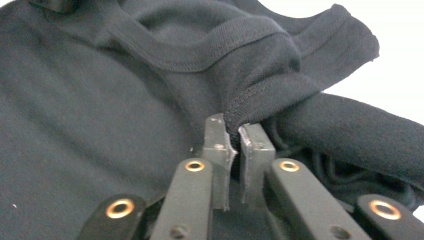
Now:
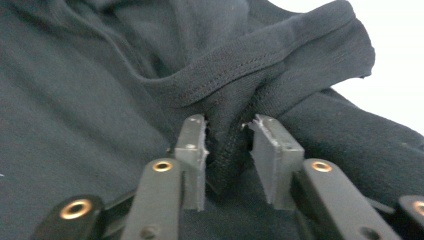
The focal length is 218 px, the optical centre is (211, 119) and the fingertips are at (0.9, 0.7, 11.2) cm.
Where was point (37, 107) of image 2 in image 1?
[49, 139]
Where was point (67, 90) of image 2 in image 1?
[76, 121]
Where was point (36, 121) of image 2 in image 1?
[48, 152]
